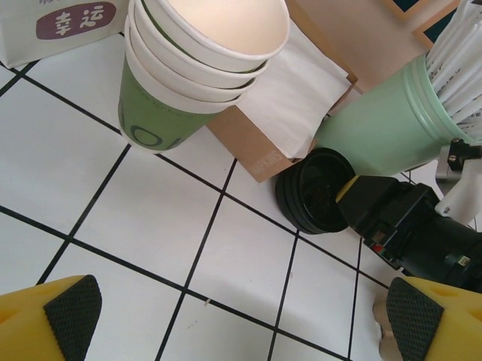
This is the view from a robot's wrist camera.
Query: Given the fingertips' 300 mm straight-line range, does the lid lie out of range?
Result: no
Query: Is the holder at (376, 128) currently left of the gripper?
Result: no
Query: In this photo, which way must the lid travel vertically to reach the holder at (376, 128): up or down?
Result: up
